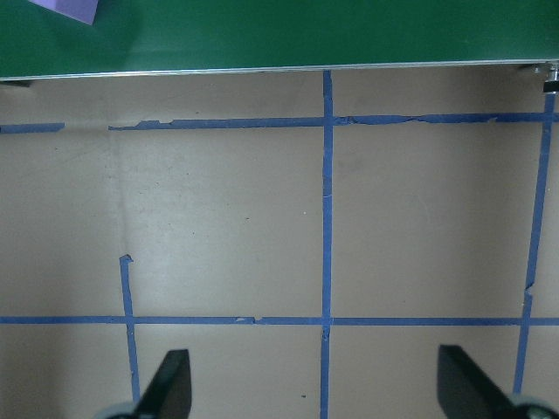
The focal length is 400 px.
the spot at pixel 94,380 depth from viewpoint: 0.527 m.
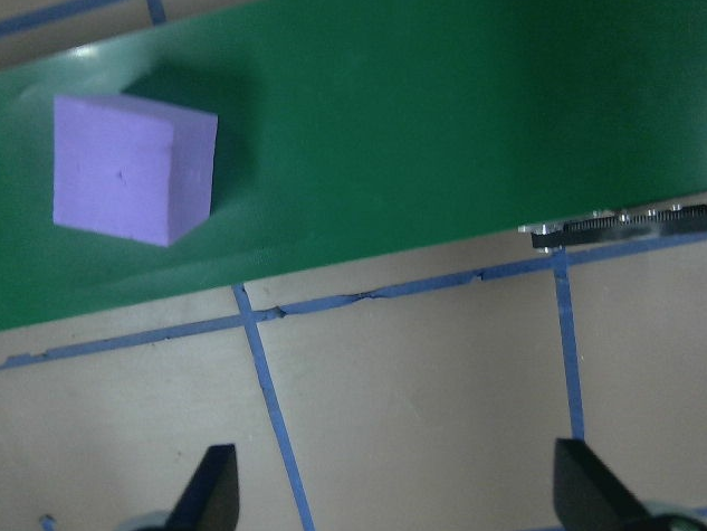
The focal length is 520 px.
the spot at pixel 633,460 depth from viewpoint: 0.418 m.
